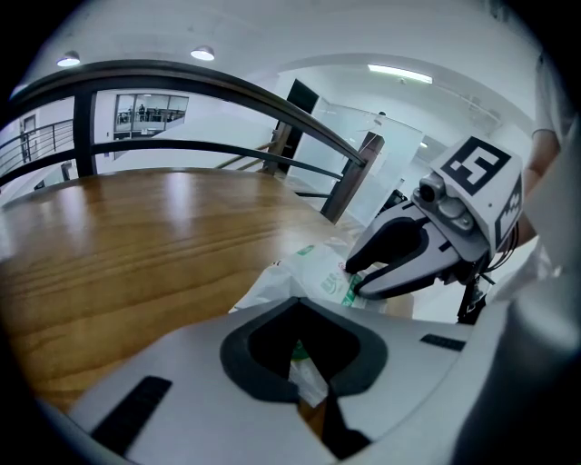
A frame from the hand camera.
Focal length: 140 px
Q: Pixel 349,210 vs pixel 219,181, which is nearer the lens? Return JSON.
A: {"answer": "pixel 219,181"}
Q: Pixel 205,306 vs pixel 320,153, which is nearer the lens? Return JSON.
A: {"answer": "pixel 205,306"}
Q: Pixel 214,303 vs pixel 320,185, which is nearer the lens? Return JSON.
A: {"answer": "pixel 214,303"}
Q: How far are pixel 219,181 and pixel 320,153 from each other (cm)? Roughly is fine. Return JSON.
A: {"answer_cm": 377}
Q: How much distance separates the camera from pixel 166,202 (cm)? Roughly is fine. Return JSON.
A: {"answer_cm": 19}
Q: What distance separates pixel 205,306 from pixel 214,303 (cm)? Roughly is fine. Return JSON.
A: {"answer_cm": 1}
Q: What distance is there between pixel 166,202 and pixel 320,185 (cm)? Roughly is fine. Return JSON.
A: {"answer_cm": 386}
